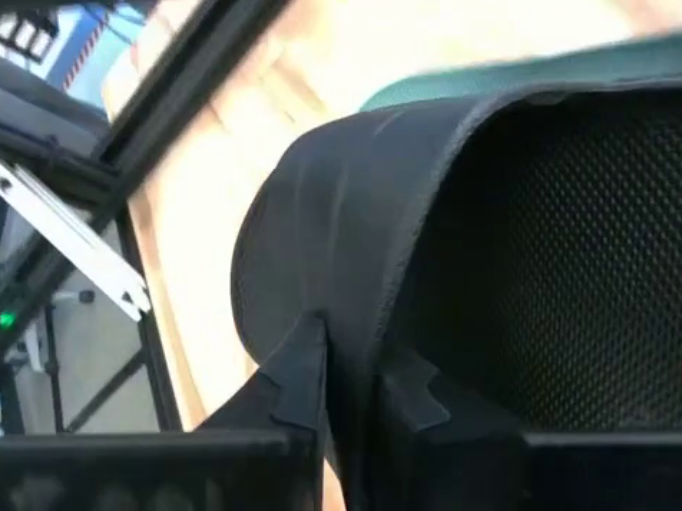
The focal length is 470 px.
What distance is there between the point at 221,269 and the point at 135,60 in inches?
11.37

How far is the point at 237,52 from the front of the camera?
346 millimetres

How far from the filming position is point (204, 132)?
1.155 ft

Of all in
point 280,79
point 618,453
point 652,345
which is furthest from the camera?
point 280,79

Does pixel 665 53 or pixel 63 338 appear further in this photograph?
pixel 63 338

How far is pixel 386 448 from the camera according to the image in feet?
0.257

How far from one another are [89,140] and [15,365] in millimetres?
2404

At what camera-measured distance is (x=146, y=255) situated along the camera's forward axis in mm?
353

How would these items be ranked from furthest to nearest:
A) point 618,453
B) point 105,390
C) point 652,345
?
point 105,390 → point 652,345 → point 618,453

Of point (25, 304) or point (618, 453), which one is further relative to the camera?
point (25, 304)

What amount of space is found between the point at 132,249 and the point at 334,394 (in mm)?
323

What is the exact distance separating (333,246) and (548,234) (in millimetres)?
67

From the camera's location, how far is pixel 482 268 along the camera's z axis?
14.8 cm

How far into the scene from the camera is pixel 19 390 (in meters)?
2.130

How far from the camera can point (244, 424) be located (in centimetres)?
5.9

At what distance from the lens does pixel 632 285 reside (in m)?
0.130

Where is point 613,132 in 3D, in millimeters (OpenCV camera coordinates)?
(71, -32, 128)

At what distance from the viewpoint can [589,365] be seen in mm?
134

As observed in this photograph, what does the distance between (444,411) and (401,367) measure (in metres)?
0.015

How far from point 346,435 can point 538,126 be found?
0.099 meters

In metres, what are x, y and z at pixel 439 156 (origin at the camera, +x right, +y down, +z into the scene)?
(0.017, -0.017, 0.084)

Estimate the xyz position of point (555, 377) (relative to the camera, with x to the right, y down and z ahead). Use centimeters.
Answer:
(6.0, 3.5, 13.8)

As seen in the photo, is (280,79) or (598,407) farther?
(280,79)
